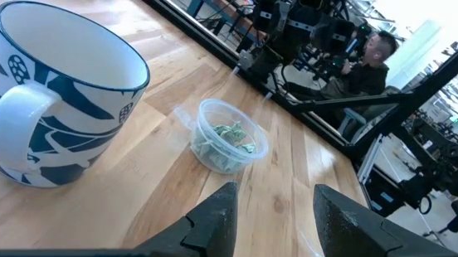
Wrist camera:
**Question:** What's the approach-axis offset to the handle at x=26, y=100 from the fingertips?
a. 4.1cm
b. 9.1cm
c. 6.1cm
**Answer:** a

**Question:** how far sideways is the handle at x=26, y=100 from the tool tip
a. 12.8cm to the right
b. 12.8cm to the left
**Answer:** b

